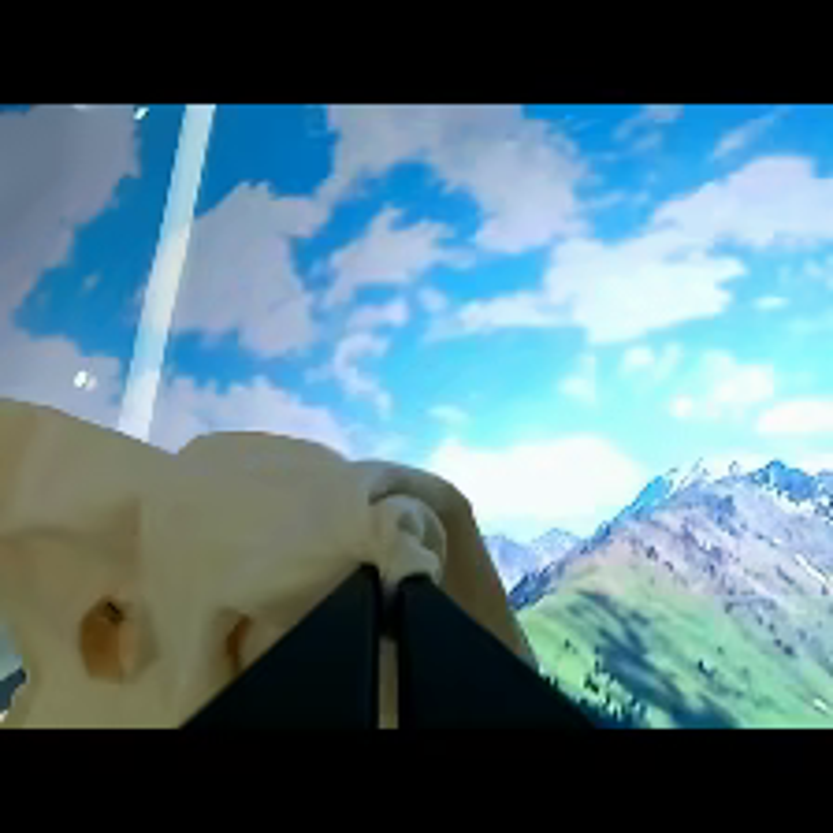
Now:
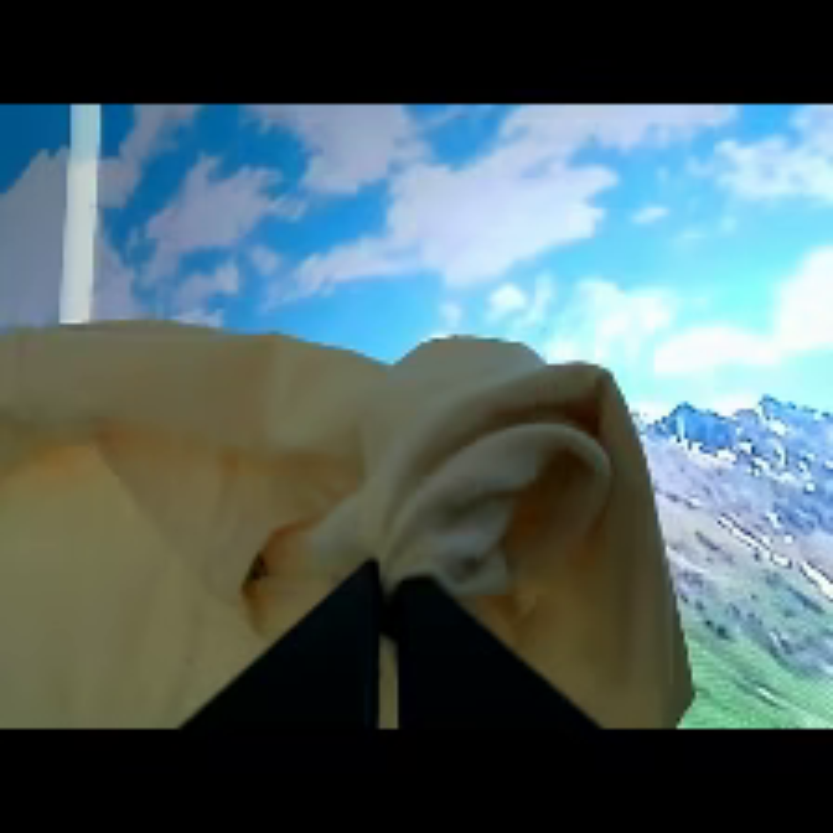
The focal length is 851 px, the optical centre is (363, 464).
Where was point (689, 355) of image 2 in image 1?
[786, 422]
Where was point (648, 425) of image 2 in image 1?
[743, 475]
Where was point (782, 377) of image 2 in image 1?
out of view
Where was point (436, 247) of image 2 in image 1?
[577, 307]
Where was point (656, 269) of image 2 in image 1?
[765, 350]
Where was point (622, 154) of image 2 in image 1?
[748, 253]
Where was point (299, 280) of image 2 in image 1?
[452, 319]
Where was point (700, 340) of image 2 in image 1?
[797, 411]
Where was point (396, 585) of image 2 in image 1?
on the gripper
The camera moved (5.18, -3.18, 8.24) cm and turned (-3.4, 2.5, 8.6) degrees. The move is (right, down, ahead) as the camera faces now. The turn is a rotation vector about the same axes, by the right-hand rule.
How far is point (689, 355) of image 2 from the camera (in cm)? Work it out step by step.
In image 1: (786, 422)
Lens distortion: small
Without the rotation = (786, 422) rotated by (3.4, -2.5, -8.6) degrees = (729, 313)
Shift in y = 313 - 355 = -42 px
Pixels from centre = 313 - 464 = -151 px
Depth = (focal length · move down - pixels from centre · move ahead) / shift = (851 · (-3.18) - (-151) · 8.24) / (-42) = (-2706.18 - (-1244.24)) / (-42) = -1461.94 / (-42) = 34.8 cm
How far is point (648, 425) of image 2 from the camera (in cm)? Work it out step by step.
In image 1: (743, 475)
Lens distortion: small
Without the rotation = (743, 475) rotated by (3.4, -2.5, -8.6) degrees = (694, 372)
Shift in y = 372 - 425 = -53 px
Pixels from centre = 372 - 464 = -92 px
Depth = (focal length · move down - pixels from centre · move ahead) / shift = (851 · (-3.18) - (-92) · 8.24) / (-53) = (-2706.18 - (-758.08)) / (-53) = -1948.1 / (-53) = 36.8 cm
